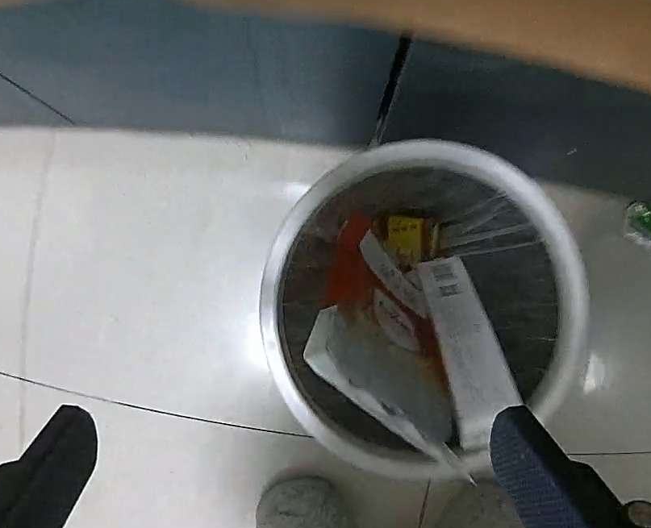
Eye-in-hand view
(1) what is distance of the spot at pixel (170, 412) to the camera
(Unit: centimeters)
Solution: Roughly 56.3 cm.
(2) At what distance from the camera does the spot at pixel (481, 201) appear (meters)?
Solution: Roughly 0.407 m.
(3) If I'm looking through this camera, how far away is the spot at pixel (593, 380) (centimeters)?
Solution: Roughly 56.4 cm.
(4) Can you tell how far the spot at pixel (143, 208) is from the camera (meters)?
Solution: Roughly 0.573 m.
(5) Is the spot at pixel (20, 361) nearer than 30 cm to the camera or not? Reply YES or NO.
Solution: NO.
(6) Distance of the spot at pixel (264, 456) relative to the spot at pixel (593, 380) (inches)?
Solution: Roughly 16.6 in.
